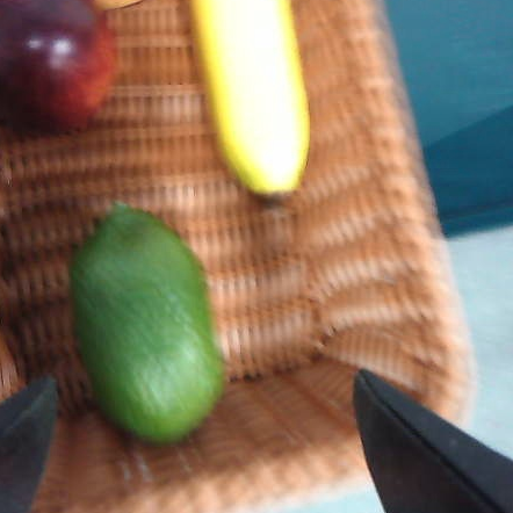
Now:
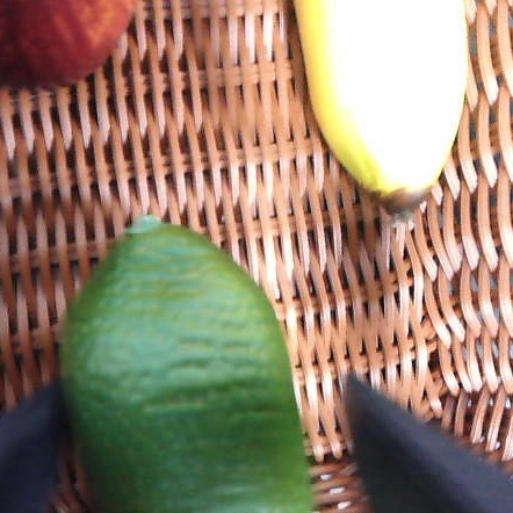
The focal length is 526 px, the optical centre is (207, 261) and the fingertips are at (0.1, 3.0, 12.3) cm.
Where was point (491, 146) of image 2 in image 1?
[331, 171]
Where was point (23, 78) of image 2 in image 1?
[47, 125]
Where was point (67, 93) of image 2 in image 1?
[68, 139]
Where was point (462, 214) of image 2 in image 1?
[320, 215]
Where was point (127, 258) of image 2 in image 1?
[111, 225]
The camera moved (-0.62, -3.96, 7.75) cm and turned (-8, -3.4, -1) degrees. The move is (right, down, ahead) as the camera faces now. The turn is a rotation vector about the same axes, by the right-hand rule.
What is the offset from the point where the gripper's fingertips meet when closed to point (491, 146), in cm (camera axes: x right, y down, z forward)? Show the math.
Match in image 1: (331, 171)
Lens distortion: small
Without the rotation = (331, 171) rotated by (8, 3.4, 1) degrees = (372, 93)
Disparity in x = 372 - 491 = -119 px
Pixels from centre = 372 - 207 = 165 px
Depth = (focal length * move right - pixels from centre * move ahead) / disparity = (526 * (-0.62) - 165 * 7.75) / (-119) = (-326.12 - 1278.75) / (-119) = -1604.87 / (-119) = 13.5 cm
Right of the camera = (x - centre x) * depth / focal length = (491 - 207) * 13.5 / 526 = 7.3 cm
Down from the camera = (y - centre y) * depth / focal length = (146 - 261) * 13.5 / 526 = -3.0 cm
From the fingertips = (right, down, depth) - fingertips = (7.3, -3.0, 13.5) - (0.1, 3.0, 12.3) = (7.2, -6.0, 1.2) cm
Would the fingertips close on that exact spot? no
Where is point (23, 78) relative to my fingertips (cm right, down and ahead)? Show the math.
Match in image 1: (47, 125)
Lens distortion: small
Without the rotation = (47, 125) rotated by (8, 3.4, 1) degrees = (77, 43)
Disparity in x = 77 - 23 = 54 px
Pixels from centre = 77 - 207 = -130 px
Depth = (focal length * move right - pixels from centre * move ahead) / disparity = (526 * (-0.62) - (-130) * 7.75) / 54 = (-326.12 - (-1007.5)) / 54 = 681.38 / 54 = 12.6 cm
Right of the camera = (x - centre x) * depth / focal length = (23 - 207) * 12.6 / 526 = -4.4 cm
Down from the camera = (y - centre y) * depth / focal length = (78 - 261) * 12.6 / 526 = -4.4 cm
From the fingertips = (right, down, depth) - fingertips = (-4.4, -4.4, 12.6) - (0.1, 3.0, 12.3) = (-4.5, -7.4, 0.3) cm
Would the fingertips close on that exact spot? no
